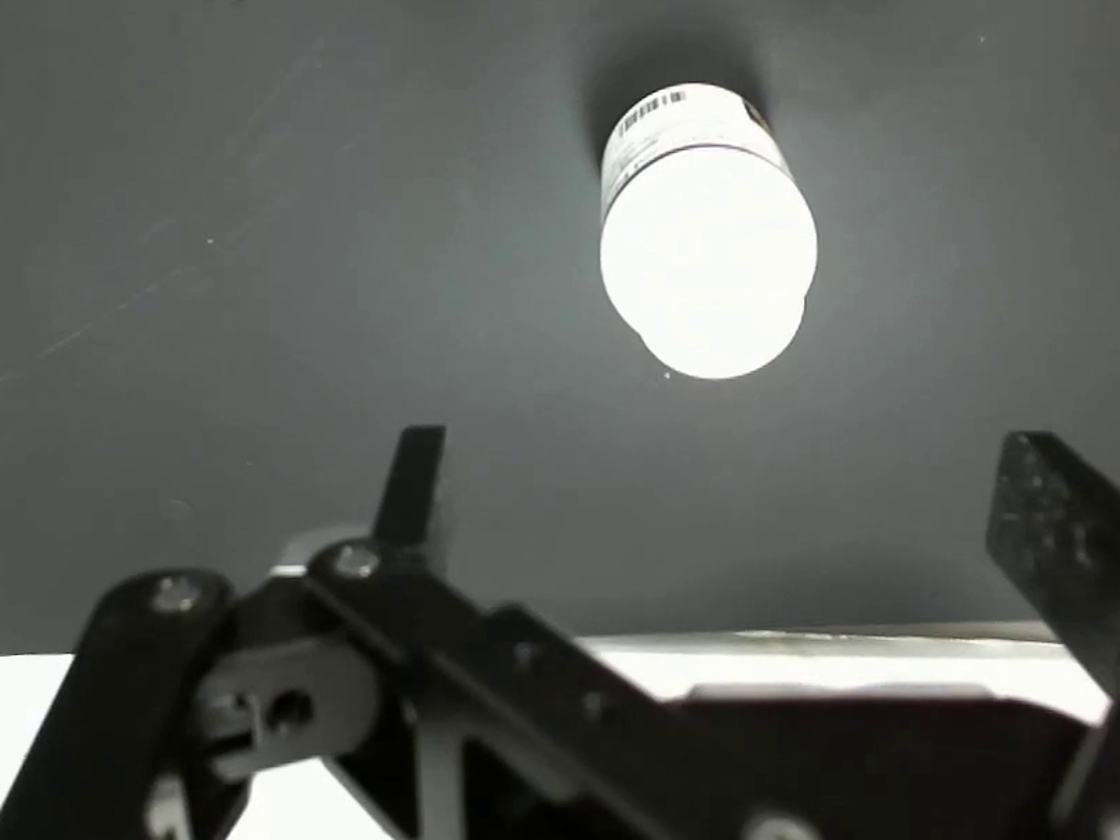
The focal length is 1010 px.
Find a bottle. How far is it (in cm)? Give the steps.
Position in the image: (708, 240)
Opposite edges: (602, 231), (815, 231)
Span in the image = 815 - 602 = 213 px
Physical span ≈ 5.3 cm
Distance = focal length × physical span / span in the image = 1010 × 5.3 / 213 = 25.1 cm
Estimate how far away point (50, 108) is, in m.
0.327
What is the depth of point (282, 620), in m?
0.112
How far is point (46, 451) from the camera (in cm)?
39.6
